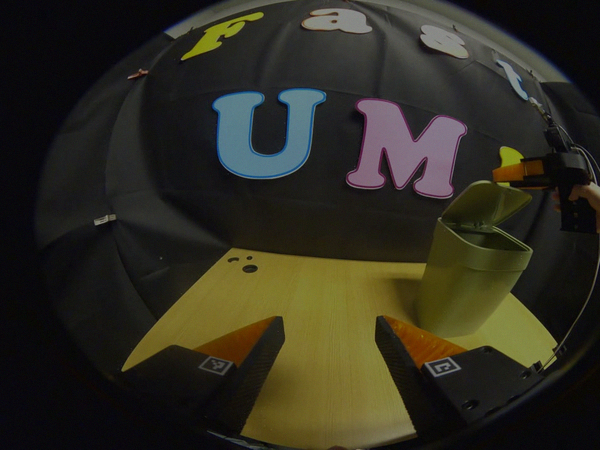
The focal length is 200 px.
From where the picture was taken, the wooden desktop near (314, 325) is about 41.8 cm away.
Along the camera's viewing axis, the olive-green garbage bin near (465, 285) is 26.6 cm out.
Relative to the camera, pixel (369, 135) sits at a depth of 47.3 cm.
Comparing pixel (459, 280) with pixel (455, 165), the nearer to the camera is pixel (459, 280).
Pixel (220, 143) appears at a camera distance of 51.6 cm.
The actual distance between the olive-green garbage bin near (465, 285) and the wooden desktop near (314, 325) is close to 35.1 cm.
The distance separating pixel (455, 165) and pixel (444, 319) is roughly 50.6 cm.
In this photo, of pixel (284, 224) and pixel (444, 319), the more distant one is pixel (284, 224).
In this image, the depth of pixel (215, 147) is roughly 52.7 cm.
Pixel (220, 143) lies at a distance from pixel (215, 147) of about 2.2 cm.
